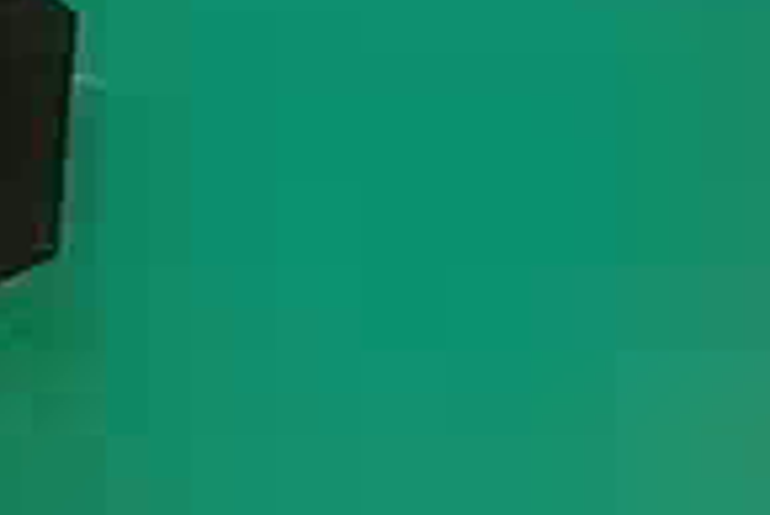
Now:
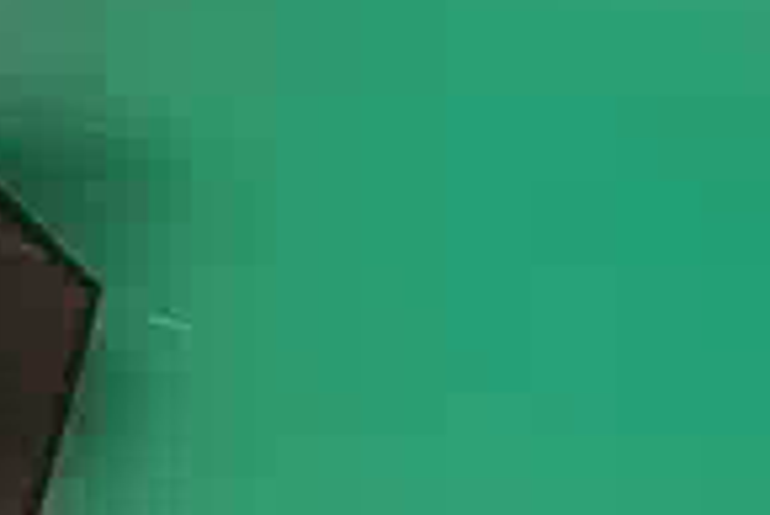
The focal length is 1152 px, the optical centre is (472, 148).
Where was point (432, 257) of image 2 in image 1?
[286, 17]
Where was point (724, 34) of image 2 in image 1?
out of view
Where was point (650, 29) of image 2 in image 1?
out of view
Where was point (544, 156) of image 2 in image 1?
out of view
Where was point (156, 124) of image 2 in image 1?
out of view
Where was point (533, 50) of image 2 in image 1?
out of view
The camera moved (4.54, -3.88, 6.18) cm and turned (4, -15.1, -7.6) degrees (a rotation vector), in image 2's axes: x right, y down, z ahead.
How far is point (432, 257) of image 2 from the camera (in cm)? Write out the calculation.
Match in image 1: (286, 17)
Lens distortion: small
Corrected for the turn = (286, 17) rotated by (-4, 15.1, 7.6) degrees = (604, 96)
Parallax in x = 604 - 432 = 172 px
Pixels from centre = 604 - 472 = 132 px
Depth = (focal length × move right - pixels from centre × move ahead) / parallax = (1152 × 4.54 - 132 × 6.18) / 172 = (5230.08 - 815.76) / 172 = 4414.32 / 172 = 25.7 cm
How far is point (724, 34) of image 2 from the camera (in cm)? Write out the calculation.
Match in image 1: out of view, so can't triangulate
Depth ≈ 30.2 cm
